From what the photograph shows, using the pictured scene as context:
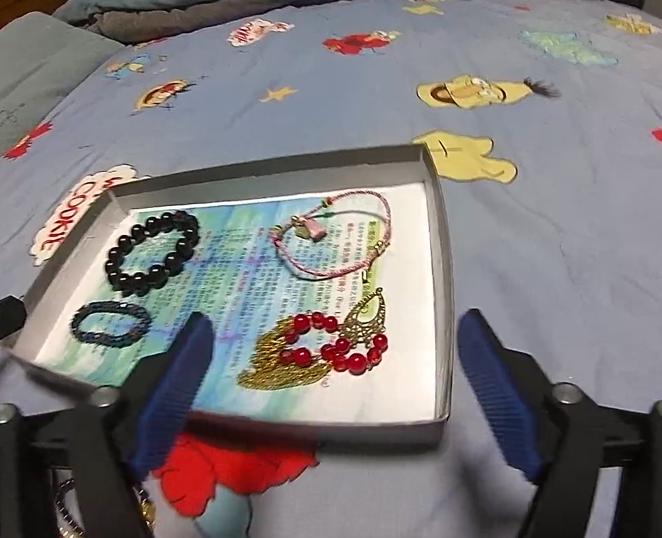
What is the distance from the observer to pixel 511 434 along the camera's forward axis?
0.08 metres

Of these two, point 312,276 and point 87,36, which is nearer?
point 312,276

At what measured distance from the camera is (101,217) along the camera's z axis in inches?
12.43

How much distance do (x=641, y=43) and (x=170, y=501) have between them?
0.83m

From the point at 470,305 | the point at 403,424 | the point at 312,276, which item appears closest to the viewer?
the point at 403,424

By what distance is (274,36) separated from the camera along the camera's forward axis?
0.67 m

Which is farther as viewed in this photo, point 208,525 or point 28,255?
point 28,255

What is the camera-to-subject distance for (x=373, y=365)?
0.626ft

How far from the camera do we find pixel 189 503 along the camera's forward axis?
0.508 feet

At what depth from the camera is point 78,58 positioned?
0.78 m

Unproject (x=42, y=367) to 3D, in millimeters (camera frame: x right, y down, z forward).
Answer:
(-175, 67, 185)

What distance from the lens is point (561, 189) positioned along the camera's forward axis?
0.25 m

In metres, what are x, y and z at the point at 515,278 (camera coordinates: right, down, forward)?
(0.107, 0.008, 0.207)

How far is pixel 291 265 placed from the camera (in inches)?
9.89

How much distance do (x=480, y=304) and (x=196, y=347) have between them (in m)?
0.15

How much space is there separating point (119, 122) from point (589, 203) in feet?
2.04

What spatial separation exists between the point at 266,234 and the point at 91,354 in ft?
0.51
